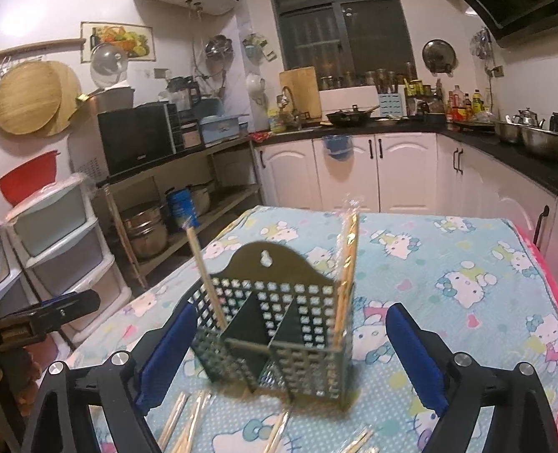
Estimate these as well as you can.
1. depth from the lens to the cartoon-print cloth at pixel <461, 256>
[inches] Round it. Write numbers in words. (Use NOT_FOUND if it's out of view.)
sixteen inches
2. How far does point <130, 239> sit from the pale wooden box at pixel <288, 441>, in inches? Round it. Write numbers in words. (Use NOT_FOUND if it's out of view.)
NOT_FOUND
